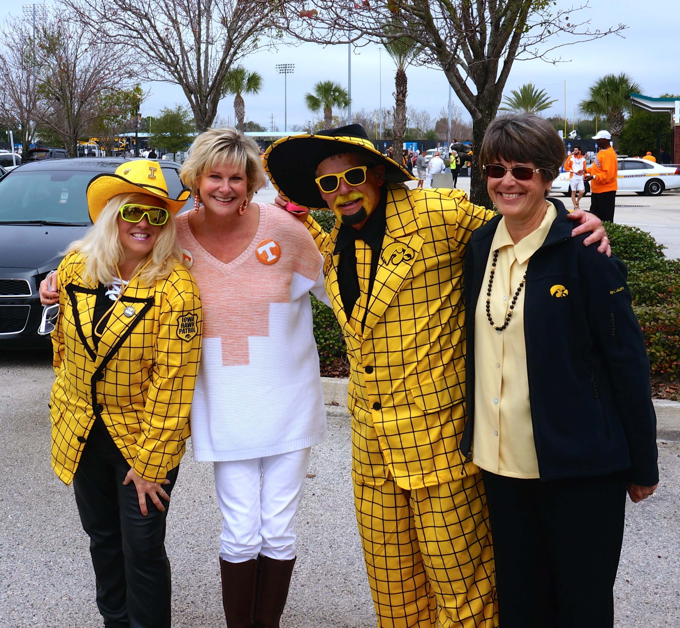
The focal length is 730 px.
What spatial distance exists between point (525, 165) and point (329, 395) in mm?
3669

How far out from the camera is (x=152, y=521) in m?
2.54

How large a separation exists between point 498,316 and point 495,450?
1.35 feet

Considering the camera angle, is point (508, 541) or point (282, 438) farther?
point (282, 438)

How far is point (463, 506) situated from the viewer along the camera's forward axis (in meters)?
2.40

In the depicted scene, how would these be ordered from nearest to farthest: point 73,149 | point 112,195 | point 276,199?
point 112,195
point 276,199
point 73,149

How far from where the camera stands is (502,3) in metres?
8.26

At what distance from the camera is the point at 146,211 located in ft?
8.31

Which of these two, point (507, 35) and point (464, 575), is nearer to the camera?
point (464, 575)

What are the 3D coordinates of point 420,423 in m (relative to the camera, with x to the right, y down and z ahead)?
(0.26, 0.35, 2.37)

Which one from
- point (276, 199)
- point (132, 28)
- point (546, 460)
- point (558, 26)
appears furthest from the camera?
point (132, 28)

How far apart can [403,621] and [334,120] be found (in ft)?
170

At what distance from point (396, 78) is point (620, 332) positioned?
26036mm

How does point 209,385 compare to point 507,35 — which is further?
point 507,35

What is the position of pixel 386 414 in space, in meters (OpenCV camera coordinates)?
(0.15, 0.33, 2.40)

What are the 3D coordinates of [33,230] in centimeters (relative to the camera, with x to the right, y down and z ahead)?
(-303, -82, 716)

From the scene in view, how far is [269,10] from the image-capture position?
942 centimetres

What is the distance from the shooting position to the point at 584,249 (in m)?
2.10

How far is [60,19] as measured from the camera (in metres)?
19.3

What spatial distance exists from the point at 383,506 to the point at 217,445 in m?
0.65

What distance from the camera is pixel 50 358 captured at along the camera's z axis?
7.25 m

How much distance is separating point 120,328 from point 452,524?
128cm

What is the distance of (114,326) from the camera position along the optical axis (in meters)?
2.46
